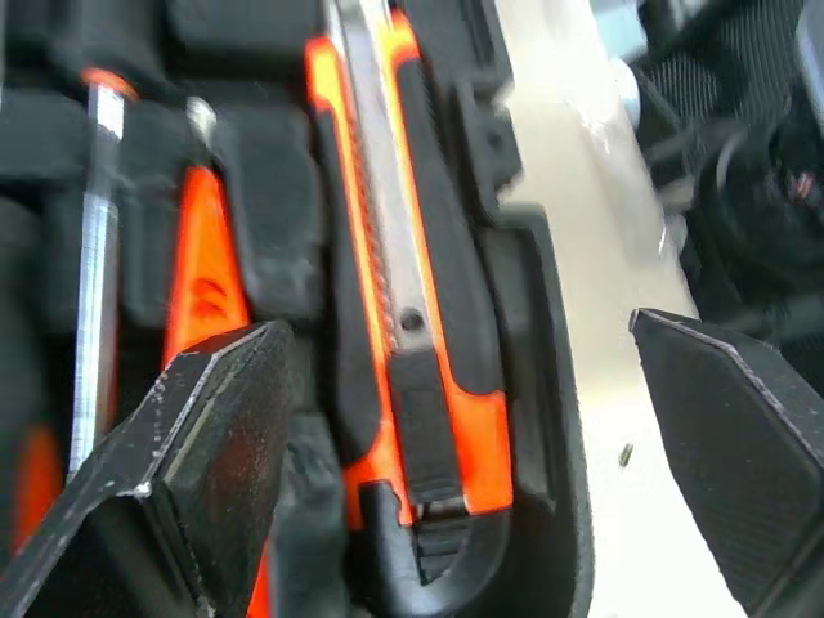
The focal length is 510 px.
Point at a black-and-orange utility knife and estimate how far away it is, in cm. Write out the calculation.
Position in the image: (419, 398)
Opposite edges: (336, 312), (490, 299)
Span in pixels = √((490 − 336)² + (312 − 299)²) = 155 px
Physical span ≈ 3.6 cm
Depth = focal length × physical span / span in pixels = 510 × 3.6 / 155 = 11.8 cm
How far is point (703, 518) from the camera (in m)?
0.078
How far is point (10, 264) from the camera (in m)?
0.094
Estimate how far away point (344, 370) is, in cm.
11.0
